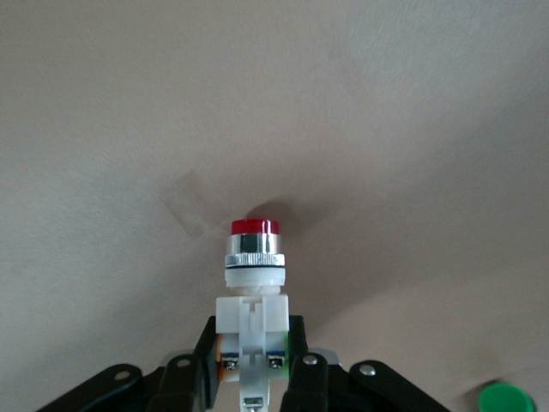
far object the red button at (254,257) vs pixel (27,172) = pixel (27,172)
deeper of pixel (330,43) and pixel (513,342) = pixel (513,342)
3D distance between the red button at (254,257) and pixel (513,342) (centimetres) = 15.4
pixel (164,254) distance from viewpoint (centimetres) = 17.5
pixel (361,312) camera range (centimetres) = 18.0
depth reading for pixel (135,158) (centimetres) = 16.3
